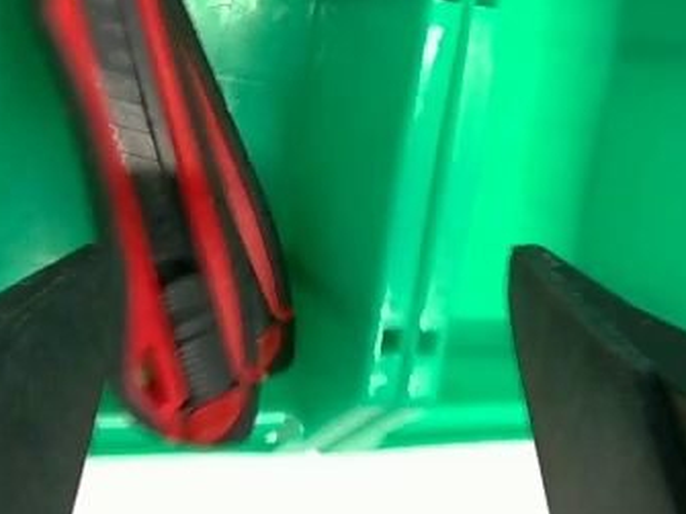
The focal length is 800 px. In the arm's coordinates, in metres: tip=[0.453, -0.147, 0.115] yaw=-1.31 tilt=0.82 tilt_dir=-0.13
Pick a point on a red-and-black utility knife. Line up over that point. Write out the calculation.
Red-and-black utility knife: pixel (152, 142)
Spot straight below the gripper: (235, 209)
Gap right in the picture: about -0.021 m
Gap up in the picture: about 0.018 m
Picture right, in the arm's axes = (cos(yaw), sin(yaw)) = (cos(-1.31), sin(-1.31)) = (0.258, -0.966)
Picture up, in the arm's axes = (-sin(yaw), cos(yaw)) = (0.966, 0.258)
Move = gap right * picture right + gap up * picture up = -0.021 * (0.258, -0.966) + 0.018 * (0.966, 0.258) = (0.012, 0.025) m
Goal = tip + move = (0.453, -0.147) + (0.012, 0.025) = (0.465, -0.122) m
Length of the move = sqrt(0.012^2 + 0.025^2) = 0.028 m
Lined up before the move (within 0.02 m)? 0.028 >= 0.02, so no
